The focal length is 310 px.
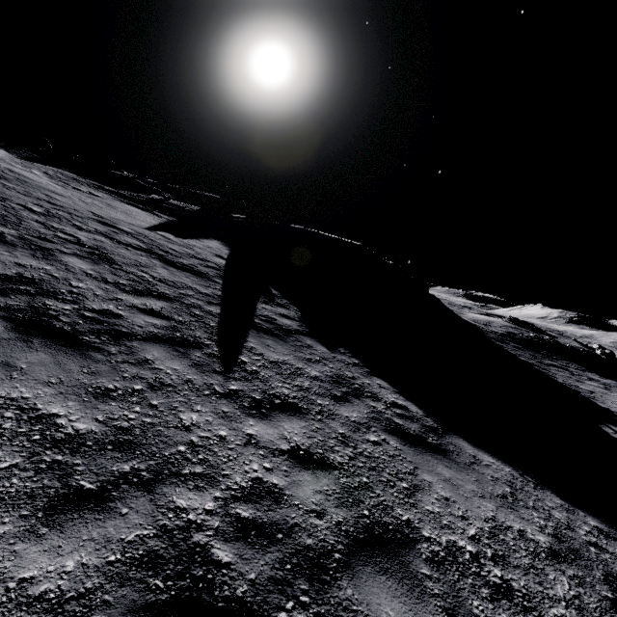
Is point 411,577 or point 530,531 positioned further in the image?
point 530,531

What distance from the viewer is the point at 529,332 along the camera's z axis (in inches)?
1622

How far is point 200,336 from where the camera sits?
19.4 ft

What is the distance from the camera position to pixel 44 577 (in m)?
1.93

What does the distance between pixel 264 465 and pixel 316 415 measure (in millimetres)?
1527

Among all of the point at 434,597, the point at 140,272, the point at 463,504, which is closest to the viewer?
the point at 434,597

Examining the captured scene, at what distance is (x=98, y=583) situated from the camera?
6.56ft

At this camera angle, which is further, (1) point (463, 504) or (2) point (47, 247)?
(2) point (47, 247)

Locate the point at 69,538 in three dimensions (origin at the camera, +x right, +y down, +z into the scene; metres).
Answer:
(-1.68, 1.61, 2.17)

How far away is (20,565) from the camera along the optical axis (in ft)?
6.36

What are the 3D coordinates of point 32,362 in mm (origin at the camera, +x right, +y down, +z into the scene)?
(-3212, 633, 3588)

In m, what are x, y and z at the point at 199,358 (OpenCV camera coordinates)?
(-1.83, 0.83, 5.16)

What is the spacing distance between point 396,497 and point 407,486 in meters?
0.37

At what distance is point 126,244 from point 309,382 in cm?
814

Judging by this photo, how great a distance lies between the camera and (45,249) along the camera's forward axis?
702cm

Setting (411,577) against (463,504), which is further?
(463,504)

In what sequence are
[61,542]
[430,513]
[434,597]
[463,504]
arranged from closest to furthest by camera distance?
[61,542] → [434,597] → [430,513] → [463,504]

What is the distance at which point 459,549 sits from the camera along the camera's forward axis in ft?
11.3

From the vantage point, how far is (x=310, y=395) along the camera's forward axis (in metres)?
5.44

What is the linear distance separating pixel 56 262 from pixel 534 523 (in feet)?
32.0

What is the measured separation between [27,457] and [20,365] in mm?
1412

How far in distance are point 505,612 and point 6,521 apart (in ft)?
14.1

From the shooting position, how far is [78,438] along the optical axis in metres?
2.92
